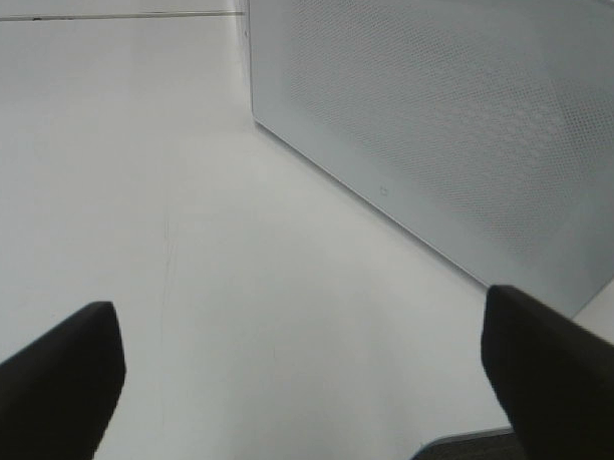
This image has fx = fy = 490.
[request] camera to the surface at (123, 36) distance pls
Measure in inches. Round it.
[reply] 25
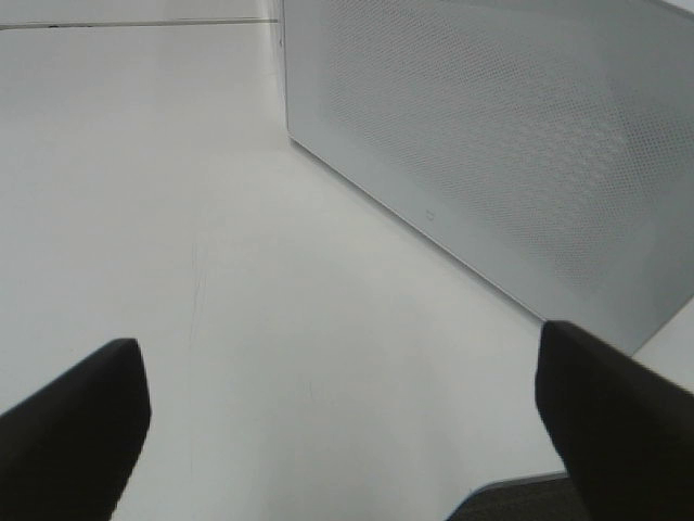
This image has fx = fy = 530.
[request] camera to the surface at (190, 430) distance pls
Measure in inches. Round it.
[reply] 14
